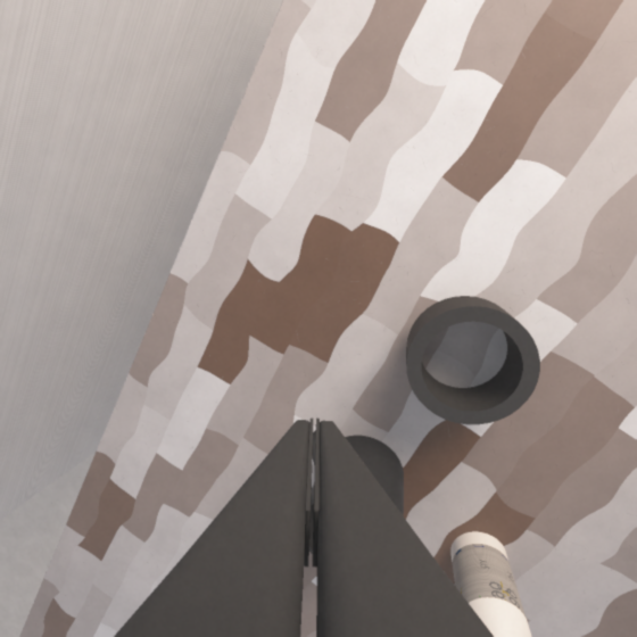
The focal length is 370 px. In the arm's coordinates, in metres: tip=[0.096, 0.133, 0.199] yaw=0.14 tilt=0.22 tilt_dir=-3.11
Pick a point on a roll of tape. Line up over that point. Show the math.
Roll of tape: pixel (487, 394)
Where the gripper would land: (381, 286)
Error right in the image ~ 0.099 m
Error up in the image ~ -0.086 m
Image right, in the arm's axes = (cos(yaw), sin(yaw)) = (cos(0.14), sin(0.14)) = (0.990, 0.140)
Image up, in the arm's axes = (-sin(yaw), cos(yaw)) = (-0.140, 0.990)
Move = error right * image right + error up * image up = 0.099 * (0.990, 0.140) + (-0.086) * (-0.140, 0.990) = (0.110, -0.071) m
Goal = tip + move = (0.096, 0.133) + (0.110, -0.071) = (0.206, 0.062) m
Length of the move = sqrt(0.110**2 + (-0.071)**2) = 0.131 m
Lined up before moving (within 0.02 m)? 0.131 >= 0.02, so no
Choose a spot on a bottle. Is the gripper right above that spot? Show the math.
Bottle: pixel (488, 584)
Where the gripper would land: (381, 286)
Error right in the image ~ 0.114 m
Error up in the image ~ -0.246 m
Image right, in the arm's axes = (cos(yaw), sin(yaw)) = (cos(0.14), sin(0.14)) = (0.990, 0.140)
Image up, in the arm's axes = (-sin(yaw), cos(yaw)) = (-0.140, 0.990)
Move = error right * image right + error up * image up = 0.114 * (0.990, 0.140) + (-0.246) * (-0.140, 0.990) = (0.147, -0.228) m
Goal = tip + move = (0.096, 0.133) + (0.147, -0.228) = (0.243, -0.095) m
Length of the move = sqrt(0.147**2 + (-0.228)**2) = 0.271 m
Lined up (within 0.02 m)? 0.271 >= 0.02, so no
